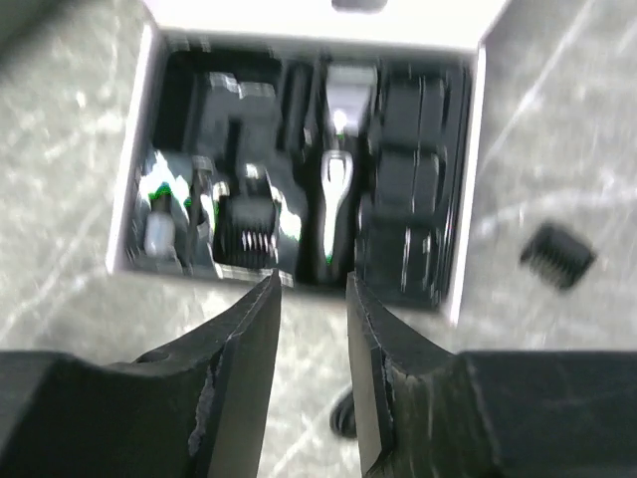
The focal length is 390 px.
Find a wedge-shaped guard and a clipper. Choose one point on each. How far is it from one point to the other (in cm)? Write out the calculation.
Wedge-shaped guard: at (557, 256), depth ~ 32.3 cm
Clipper: at (338, 189), depth ~ 30.5 cm
Offset across the image ~ 19.0 cm
Depth offset = 32.3 - 30.5 = 1.8 cm
Straight-line distance = sqrt(offset across the image**2 + depth offset**2) = sqrt(19.0**2 + 1.8**2) = 19.1 cm
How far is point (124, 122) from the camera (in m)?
0.383
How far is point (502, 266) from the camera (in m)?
0.335
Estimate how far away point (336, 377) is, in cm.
34.3
